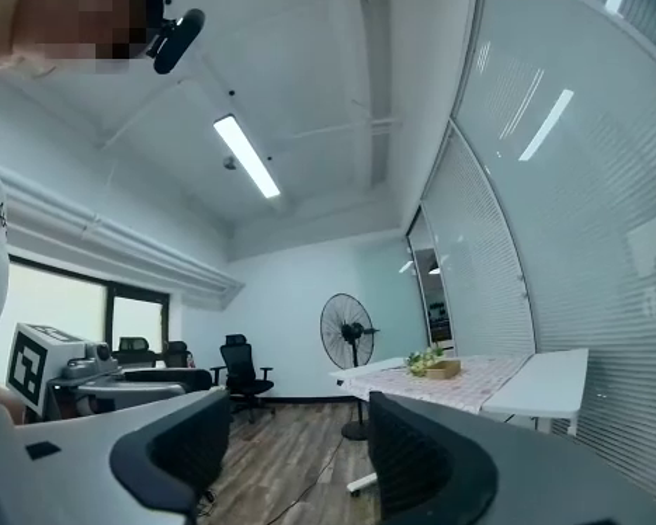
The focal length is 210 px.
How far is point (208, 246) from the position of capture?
3.21m

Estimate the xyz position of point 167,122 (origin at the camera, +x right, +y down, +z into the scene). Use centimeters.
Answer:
(-171.2, -164.9, 178.4)

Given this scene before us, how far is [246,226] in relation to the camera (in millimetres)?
3869

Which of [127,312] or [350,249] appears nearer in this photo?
[127,312]

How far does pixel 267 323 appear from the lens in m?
3.19

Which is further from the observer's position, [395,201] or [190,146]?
[395,201]

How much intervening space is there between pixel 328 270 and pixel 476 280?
2139 mm

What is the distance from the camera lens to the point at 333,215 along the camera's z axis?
144.14 inches

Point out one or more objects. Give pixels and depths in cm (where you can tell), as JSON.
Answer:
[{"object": "standing fan", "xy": [349, 327], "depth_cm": 209.0}, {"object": "container", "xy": [444, 369]}]

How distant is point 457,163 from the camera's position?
60.89 inches

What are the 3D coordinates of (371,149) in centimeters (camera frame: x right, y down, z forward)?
(64.2, -160.1, 289.8)

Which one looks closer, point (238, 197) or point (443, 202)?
point (443, 202)

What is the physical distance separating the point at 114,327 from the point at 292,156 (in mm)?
3208

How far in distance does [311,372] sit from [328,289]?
1.28 m

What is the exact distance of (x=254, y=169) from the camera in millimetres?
2173

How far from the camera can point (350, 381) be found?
100.9cm

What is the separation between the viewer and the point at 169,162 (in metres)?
2.23

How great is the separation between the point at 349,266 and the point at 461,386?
2.70 meters
